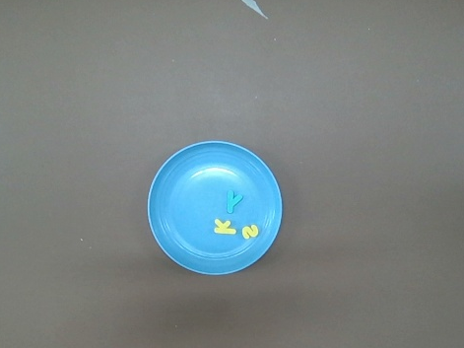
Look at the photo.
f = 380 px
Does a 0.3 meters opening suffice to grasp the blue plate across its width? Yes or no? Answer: yes
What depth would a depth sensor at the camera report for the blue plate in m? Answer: Roughly 0.575 meters from the viewpoint.
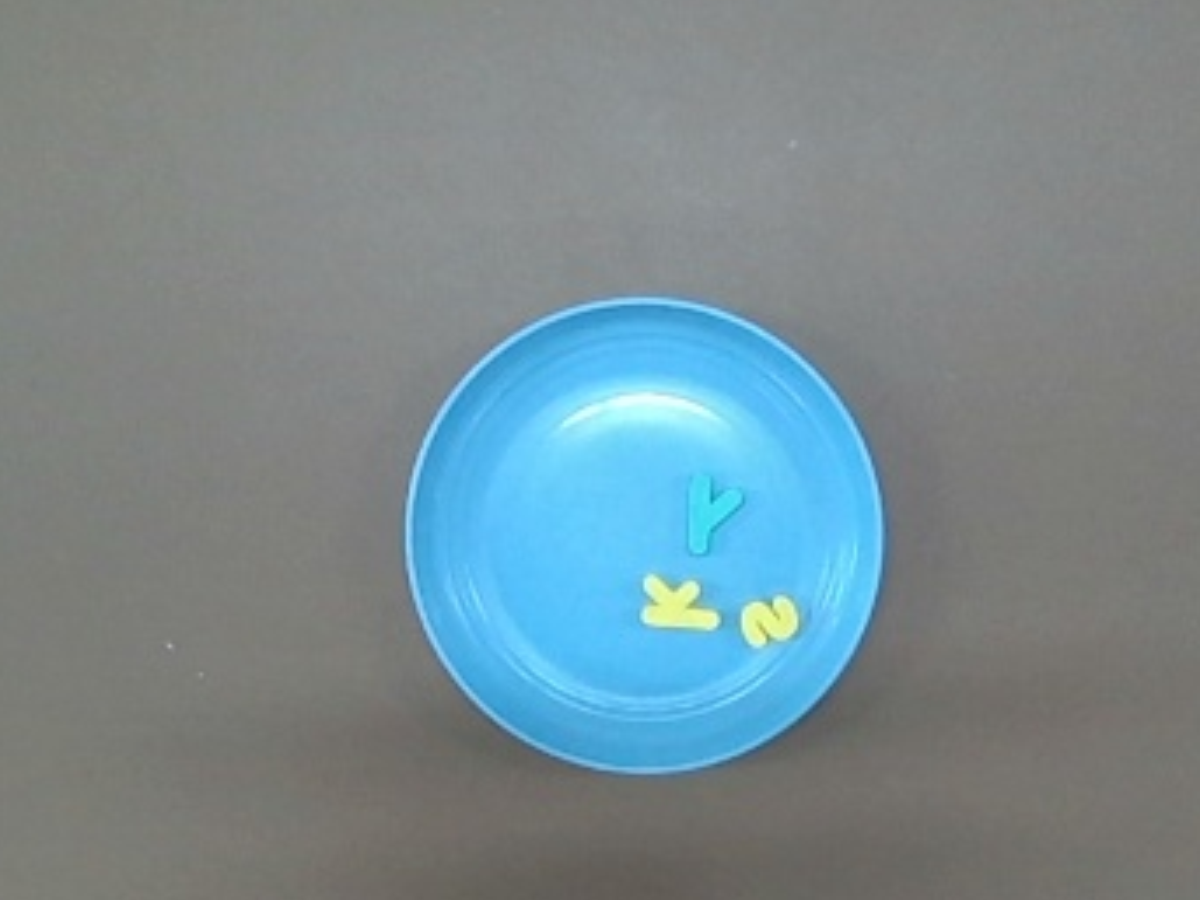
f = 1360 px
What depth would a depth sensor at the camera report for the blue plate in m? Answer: Roughly 0.578 meters from the viewpoint.
